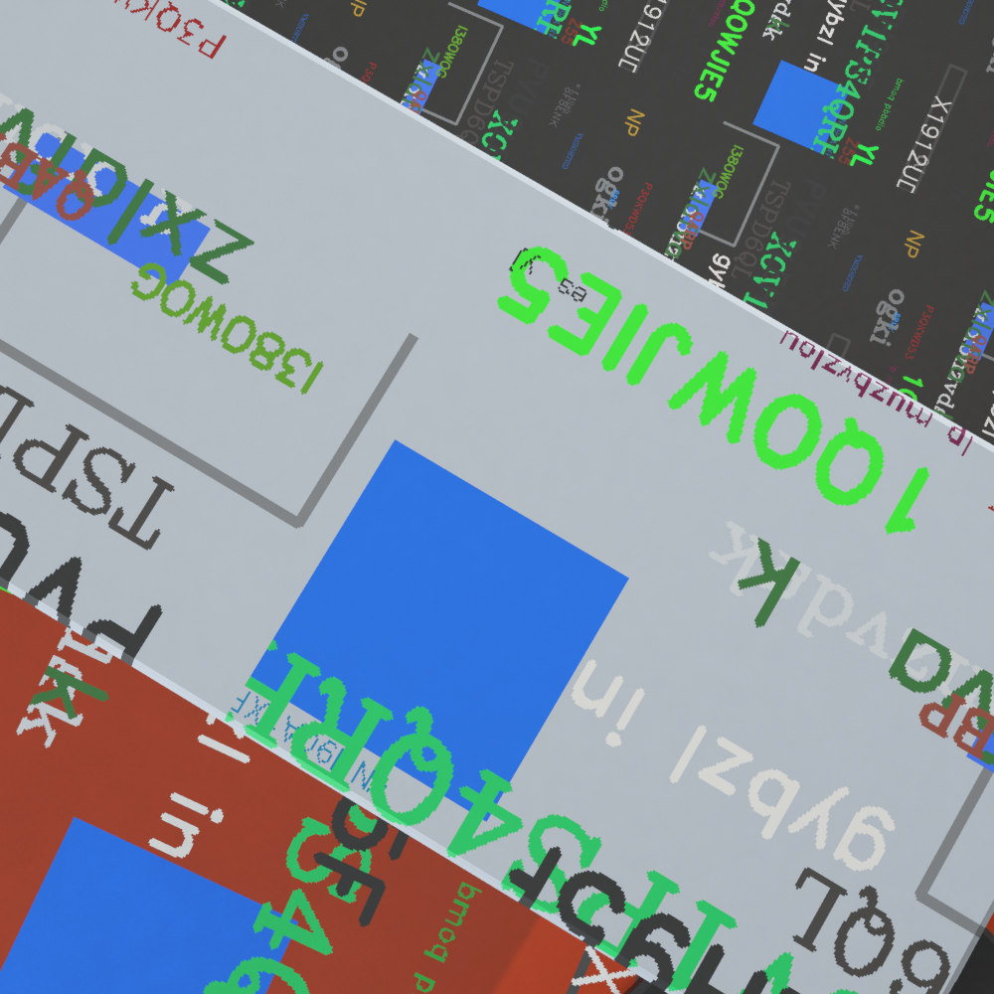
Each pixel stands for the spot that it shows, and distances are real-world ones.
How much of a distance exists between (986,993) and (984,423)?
2.602 feet

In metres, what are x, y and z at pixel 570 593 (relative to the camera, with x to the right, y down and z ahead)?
(0.006, 0.008, 0.130)

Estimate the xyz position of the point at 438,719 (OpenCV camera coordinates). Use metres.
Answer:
(-0.005, 0.019, 0.128)

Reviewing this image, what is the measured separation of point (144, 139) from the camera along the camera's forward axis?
0.134m

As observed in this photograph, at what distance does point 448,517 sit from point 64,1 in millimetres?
59

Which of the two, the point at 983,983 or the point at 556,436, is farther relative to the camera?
the point at 983,983

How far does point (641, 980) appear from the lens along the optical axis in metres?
0.416

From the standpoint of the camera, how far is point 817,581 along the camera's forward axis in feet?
0.426

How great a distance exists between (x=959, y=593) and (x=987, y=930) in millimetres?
323

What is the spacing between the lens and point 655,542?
13.0 cm

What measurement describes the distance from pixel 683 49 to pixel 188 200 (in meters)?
1.109

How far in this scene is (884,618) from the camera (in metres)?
0.129

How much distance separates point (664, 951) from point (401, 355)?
0.186 feet

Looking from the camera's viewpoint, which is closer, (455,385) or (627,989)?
(455,385)

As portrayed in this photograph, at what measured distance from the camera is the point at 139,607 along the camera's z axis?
0.425 ft

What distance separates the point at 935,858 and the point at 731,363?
46mm

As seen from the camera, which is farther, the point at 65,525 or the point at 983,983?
the point at 983,983

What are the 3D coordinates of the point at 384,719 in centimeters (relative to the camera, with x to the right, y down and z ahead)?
(-1.0, 1.9, 12.8)

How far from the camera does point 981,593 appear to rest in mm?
130

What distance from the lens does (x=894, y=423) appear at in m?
0.131

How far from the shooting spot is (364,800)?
0.128m
